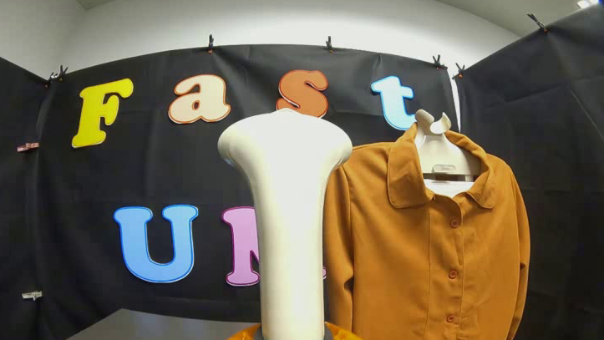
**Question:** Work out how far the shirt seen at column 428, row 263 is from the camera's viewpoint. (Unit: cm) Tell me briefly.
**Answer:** 39.8 centimeters from the camera.

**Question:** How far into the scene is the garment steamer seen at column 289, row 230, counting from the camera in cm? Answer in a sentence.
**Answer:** Its depth is about 12.2 centimeters.

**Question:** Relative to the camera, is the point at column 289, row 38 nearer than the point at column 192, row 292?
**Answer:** No.

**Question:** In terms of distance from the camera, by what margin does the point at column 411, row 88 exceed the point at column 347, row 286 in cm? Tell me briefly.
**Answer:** 79.1 centimeters behind.

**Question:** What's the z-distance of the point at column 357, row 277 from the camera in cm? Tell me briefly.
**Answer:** Looks like 38.7 centimeters.

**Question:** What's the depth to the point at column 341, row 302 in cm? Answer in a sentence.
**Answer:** It's roughly 37.5 centimeters from the lens.

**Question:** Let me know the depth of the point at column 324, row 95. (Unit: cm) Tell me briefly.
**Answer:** Roughly 107.5 centimeters from the viewpoint.

